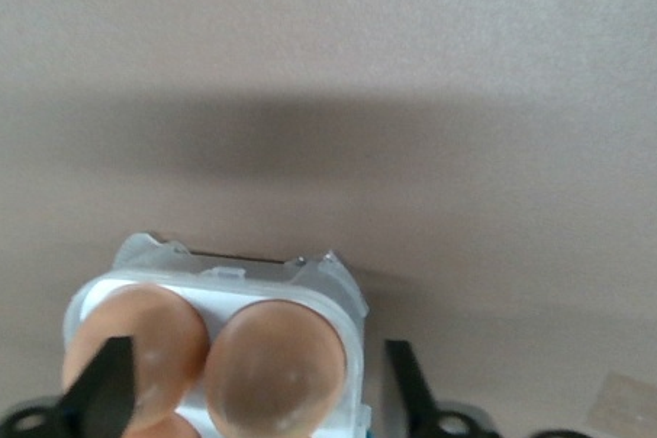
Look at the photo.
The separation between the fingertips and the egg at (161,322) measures 32 mm.
